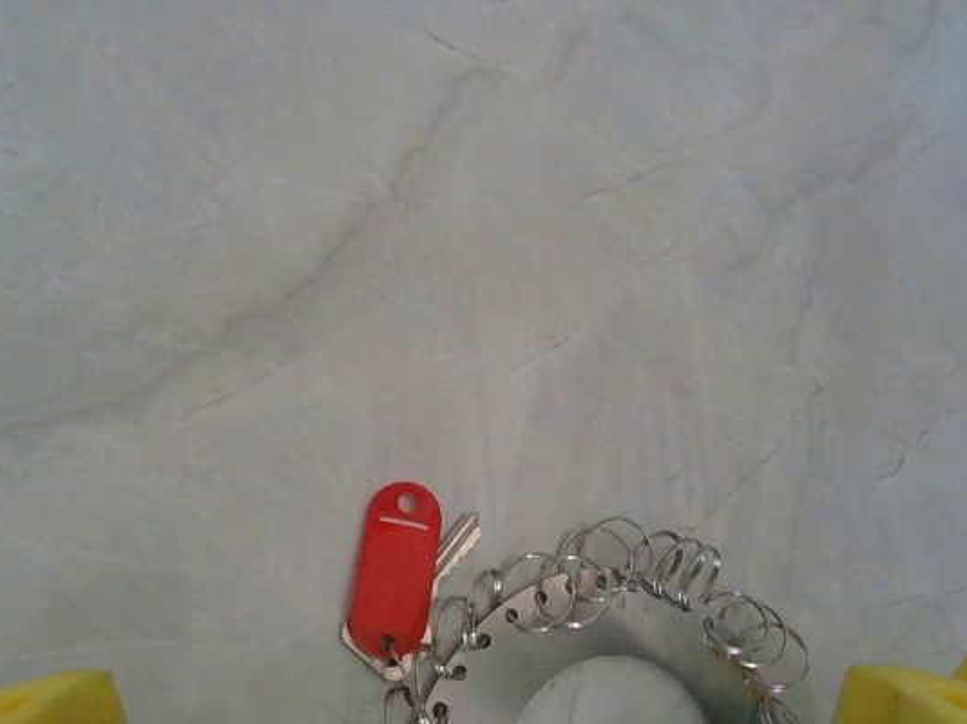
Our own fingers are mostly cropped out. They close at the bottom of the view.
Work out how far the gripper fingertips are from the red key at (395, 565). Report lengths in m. Around 0.107 meters, I'd say.
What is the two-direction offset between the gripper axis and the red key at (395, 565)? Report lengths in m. You'd move 0.022 meters left and 0.047 meters down.
